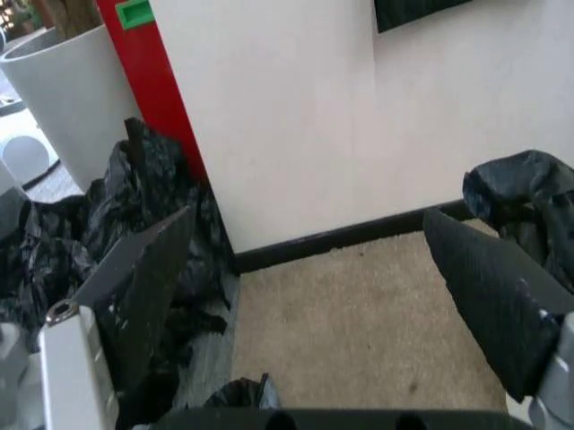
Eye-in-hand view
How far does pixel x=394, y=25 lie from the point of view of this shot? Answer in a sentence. Measured from the camera, pixel x=394, y=25 is 51.2 cm away.
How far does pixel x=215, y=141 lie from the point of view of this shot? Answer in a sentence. Measured from the camera, pixel x=215, y=141 is 64.6 cm away.
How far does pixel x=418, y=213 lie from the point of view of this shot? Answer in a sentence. Measured from the camera, pixel x=418, y=213 is 75.4 cm away.
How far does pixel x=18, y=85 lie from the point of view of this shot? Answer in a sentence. Measured from the camera, pixel x=18, y=85 is 75.0 cm away.
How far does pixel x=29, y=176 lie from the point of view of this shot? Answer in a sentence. Measured from the camera, pixel x=29, y=176 is 146.9 cm away.
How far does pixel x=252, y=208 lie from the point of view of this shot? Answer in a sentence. Measured from the camera, pixel x=252, y=208 is 73.8 cm away.
